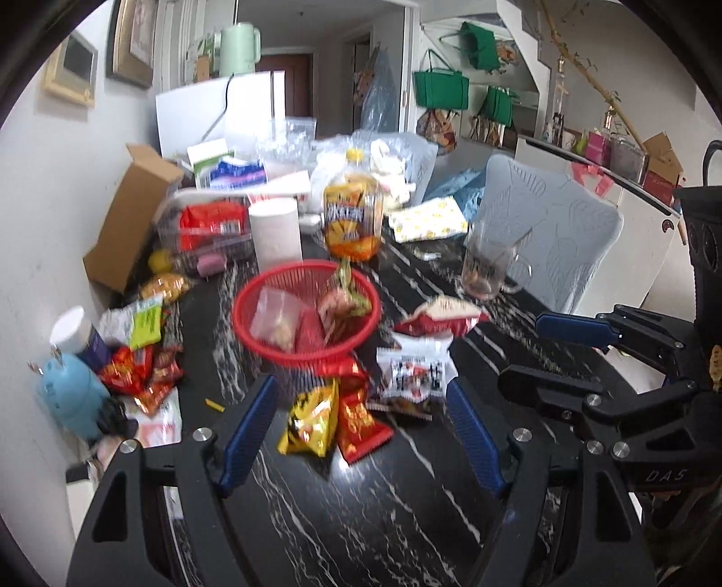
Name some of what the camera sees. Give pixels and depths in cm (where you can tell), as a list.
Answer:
- glass mug [485,267]
- pale chair [550,226]: 58.3 cm
- clear bag [277,319]
- orange snack jar [352,217]: 44.8 cm
- cardboard box [131,212]: 32.6 cm
- blue clock [72,393]

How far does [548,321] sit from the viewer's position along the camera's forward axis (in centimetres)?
14.7

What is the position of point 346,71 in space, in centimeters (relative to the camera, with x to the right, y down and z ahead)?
(-14.8, -266.4, 232.0)

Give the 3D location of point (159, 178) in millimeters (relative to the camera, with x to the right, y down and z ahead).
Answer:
(-326, -208, 330)

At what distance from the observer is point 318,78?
8.871 ft

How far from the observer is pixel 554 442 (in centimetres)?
23.4

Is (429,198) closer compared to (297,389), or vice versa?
(297,389)

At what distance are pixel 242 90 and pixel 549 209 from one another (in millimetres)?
1085

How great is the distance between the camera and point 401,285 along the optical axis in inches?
17.92

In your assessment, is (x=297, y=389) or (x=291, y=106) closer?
(x=297, y=389)

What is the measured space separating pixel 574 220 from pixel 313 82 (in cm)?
379.1

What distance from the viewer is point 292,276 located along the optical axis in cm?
39.2

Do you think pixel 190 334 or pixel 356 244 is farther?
pixel 356 244

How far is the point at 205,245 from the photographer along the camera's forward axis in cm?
45.7

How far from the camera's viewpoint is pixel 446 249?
55.6 centimetres

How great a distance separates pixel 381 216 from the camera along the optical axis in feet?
1.58

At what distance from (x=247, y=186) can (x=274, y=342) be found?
45.4 centimetres

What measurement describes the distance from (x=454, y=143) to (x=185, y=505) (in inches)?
93.07
